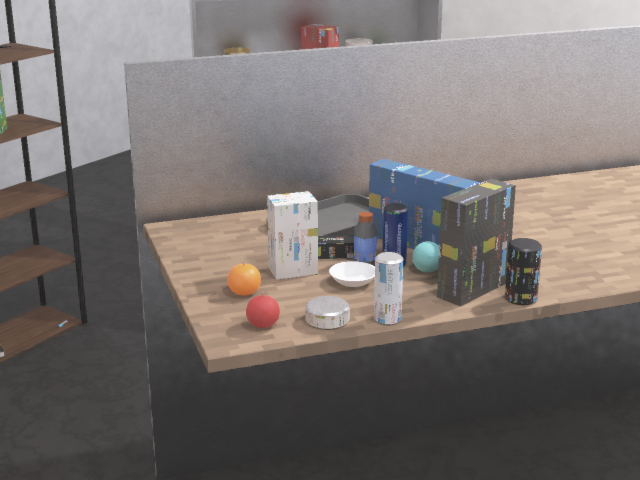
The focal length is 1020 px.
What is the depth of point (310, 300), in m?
1.992
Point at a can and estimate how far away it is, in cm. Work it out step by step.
Pixel: (523, 271)
Endpoints: (520, 304), (525, 238)
Size in the image = sqrt((525 - 520)^2 + (304 - 238)^2) = 66 px
True size ≈ 13.2 cm
Depth = focal length * true size / size in the image = 1020 * 13.2 / 66 = 204.0 cm
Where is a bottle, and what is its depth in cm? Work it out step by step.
Pixel: (365, 239)
Endpoints: (365, 212), (365, 262)
Size in the image = 262 - 212 = 50 px
True size ≈ 11.0 cm
Depth = focal length * true size / size in the image = 1020 * 11.0 / 50 = 224.4 cm
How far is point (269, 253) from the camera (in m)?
2.199
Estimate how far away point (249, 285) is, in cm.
206.3
